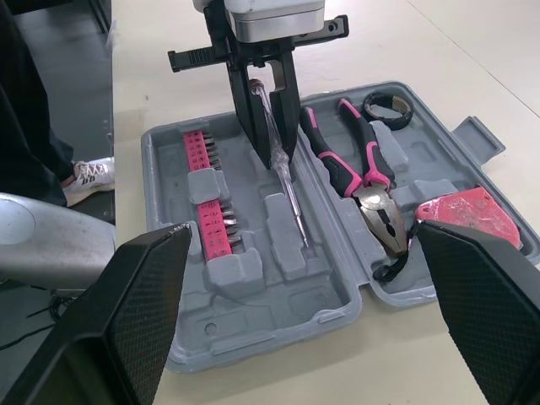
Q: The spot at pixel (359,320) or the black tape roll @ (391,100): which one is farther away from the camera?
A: Seen from the camera, of the spot at pixel (359,320) and the black tape roll @ (391,100) the further one is the black tape roll @ (391,100).
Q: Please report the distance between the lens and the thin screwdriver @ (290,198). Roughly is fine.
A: The thin screwdriver @ (290,198) sits 24 centimetres from the camera.
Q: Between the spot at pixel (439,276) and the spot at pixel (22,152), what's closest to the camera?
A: Between the spot at pixel (439,276) and the spot at pixel (22,152), the one that comes first in depth is the spot at pixel (439,276).
